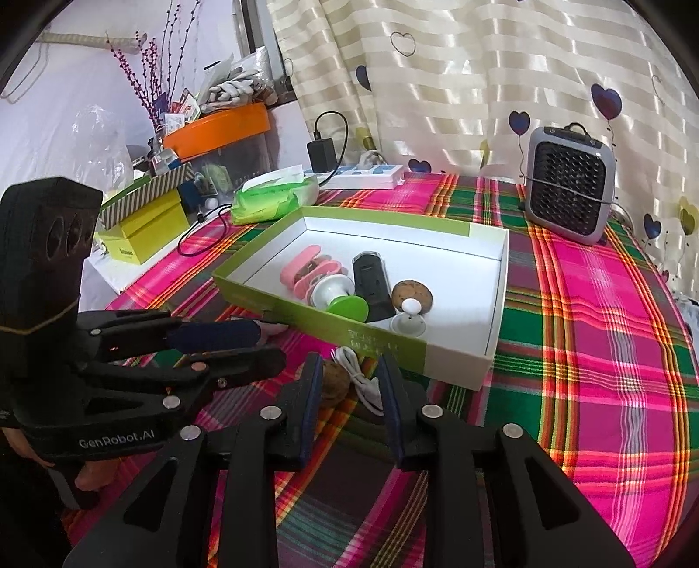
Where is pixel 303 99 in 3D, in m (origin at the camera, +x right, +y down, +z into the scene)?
(-0.098, -0.421, 0.469)

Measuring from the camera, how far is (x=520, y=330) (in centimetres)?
16.9

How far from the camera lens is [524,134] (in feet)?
1.06

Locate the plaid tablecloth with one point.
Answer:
(590, 350)

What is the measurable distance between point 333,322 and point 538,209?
0.942 feet

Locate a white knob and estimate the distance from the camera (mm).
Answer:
(411,317), 175 mm

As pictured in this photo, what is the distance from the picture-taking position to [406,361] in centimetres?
15.7

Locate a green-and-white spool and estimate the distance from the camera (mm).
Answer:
[337,297], 189 mm

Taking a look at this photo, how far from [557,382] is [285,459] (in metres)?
0.17

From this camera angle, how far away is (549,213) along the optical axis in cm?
24.8

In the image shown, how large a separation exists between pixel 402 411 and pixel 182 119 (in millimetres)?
656

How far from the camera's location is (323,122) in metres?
0.50

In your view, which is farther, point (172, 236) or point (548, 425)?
point (172, 236)

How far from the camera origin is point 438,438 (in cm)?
6.5

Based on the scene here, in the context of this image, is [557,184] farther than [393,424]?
Yes

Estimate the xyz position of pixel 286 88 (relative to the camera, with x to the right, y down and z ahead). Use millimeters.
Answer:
(-153, -504, 509)

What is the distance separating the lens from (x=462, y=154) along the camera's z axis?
1.381ft

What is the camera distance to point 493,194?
1.217 feet

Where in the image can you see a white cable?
[363, 382]

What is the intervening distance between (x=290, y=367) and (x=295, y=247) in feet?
0.55

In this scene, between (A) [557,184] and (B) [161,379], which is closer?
(B) [161,379]

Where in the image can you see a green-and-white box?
(393, 350)
